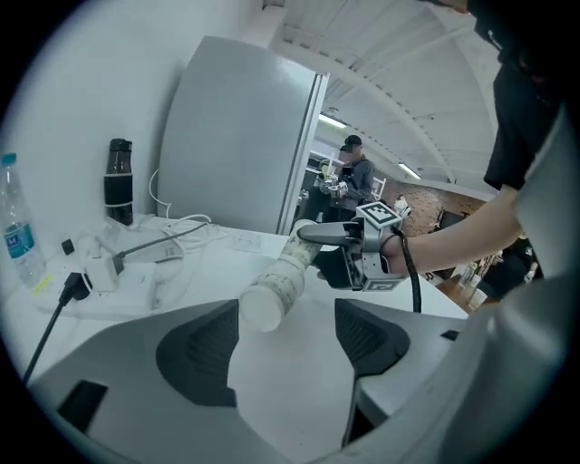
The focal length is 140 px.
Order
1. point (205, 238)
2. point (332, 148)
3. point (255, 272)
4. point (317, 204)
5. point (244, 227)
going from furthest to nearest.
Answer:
1. point (332, 148)
2. point (317, 204)
3. point (244, 227)
4. point (205, 238)
5. point (255, 272)

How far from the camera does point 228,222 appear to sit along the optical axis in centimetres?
51.4

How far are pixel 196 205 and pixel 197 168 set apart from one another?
0.132 meters

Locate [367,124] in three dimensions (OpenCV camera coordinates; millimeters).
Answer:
(1729, -2400, 2351)

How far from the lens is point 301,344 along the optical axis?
16.0 centimetres

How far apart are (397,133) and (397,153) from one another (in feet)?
3.474

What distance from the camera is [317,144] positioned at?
2.940m

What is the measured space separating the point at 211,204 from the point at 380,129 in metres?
3.682

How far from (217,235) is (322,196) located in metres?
1.734

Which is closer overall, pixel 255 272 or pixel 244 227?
pixel 255 272

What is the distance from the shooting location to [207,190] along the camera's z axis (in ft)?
1.431

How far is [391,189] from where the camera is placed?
141.82 inches

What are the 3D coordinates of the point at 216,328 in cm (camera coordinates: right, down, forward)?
(-4.0, 5.3, 6.1)

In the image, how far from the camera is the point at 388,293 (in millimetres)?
312

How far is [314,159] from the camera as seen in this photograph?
3.133 m

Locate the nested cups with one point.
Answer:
[277, 285]

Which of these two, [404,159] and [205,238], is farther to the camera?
[404,159]

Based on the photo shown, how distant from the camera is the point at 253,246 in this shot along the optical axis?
1.283 ft
